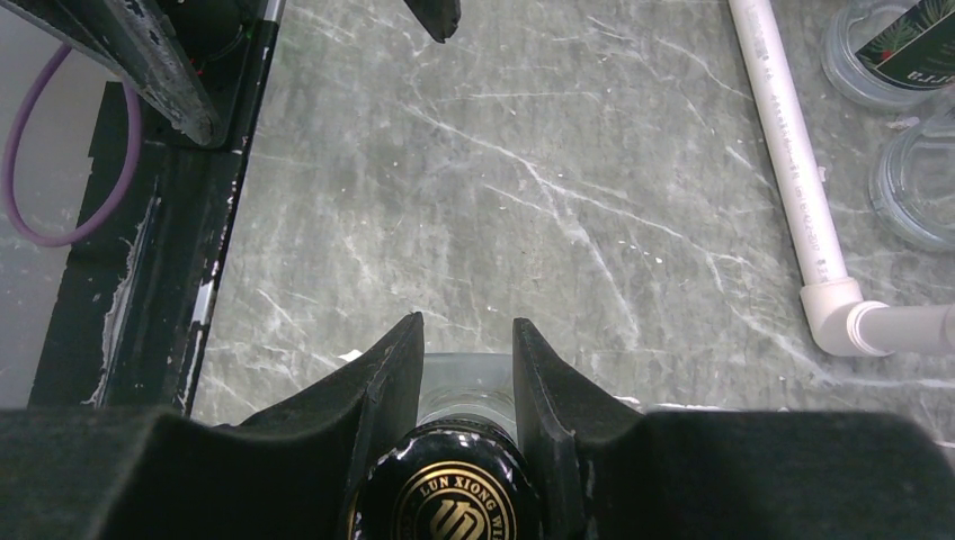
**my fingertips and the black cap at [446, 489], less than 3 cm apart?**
No.

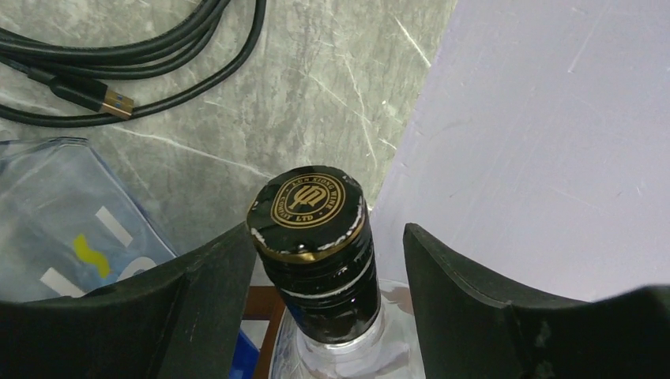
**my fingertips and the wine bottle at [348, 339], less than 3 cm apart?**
No.

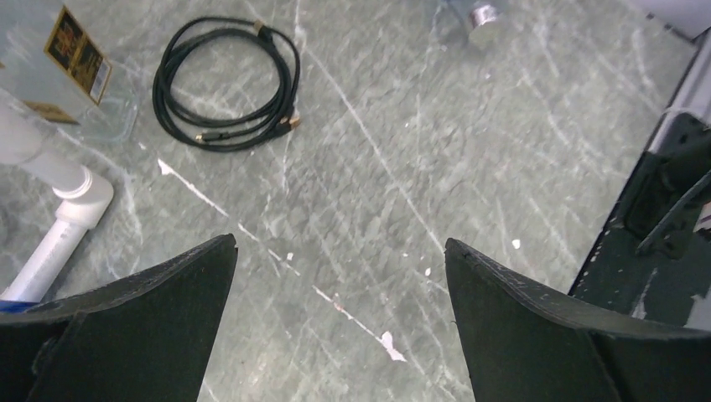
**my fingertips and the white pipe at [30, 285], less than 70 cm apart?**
Yes.

